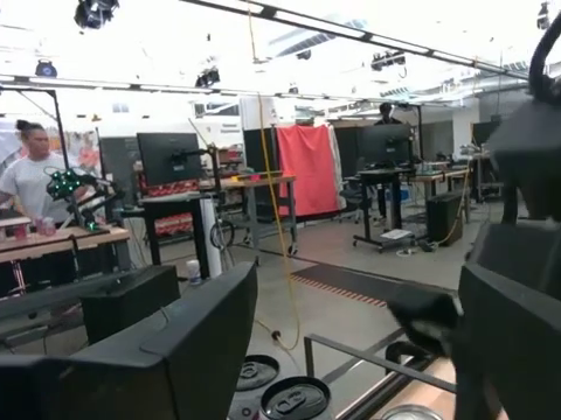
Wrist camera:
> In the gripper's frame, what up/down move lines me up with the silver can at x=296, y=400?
down: 175 mm
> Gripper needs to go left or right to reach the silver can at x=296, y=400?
left
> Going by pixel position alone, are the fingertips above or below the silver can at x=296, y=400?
above
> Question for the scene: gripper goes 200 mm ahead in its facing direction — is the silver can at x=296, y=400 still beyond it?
no
